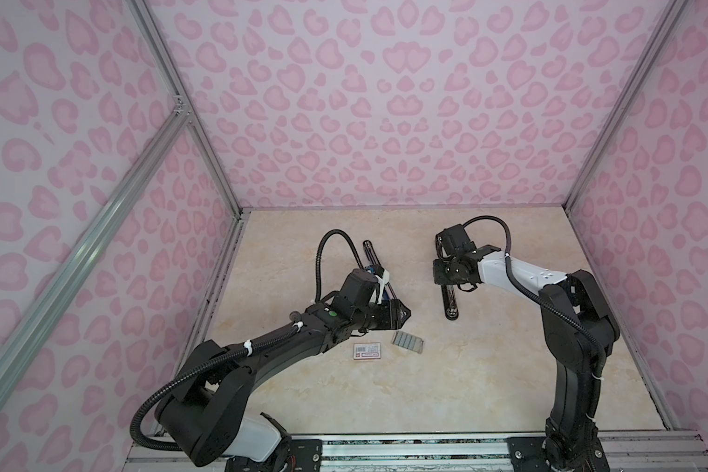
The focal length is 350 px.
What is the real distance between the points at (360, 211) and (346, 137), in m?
0.273
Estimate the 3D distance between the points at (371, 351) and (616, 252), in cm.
78.9
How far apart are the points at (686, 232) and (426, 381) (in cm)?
70.4
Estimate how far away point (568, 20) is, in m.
0.824
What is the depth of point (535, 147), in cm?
108.6
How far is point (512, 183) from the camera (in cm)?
120.0
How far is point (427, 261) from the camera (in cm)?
108.4
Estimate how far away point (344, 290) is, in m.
0.677
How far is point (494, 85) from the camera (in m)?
0.943
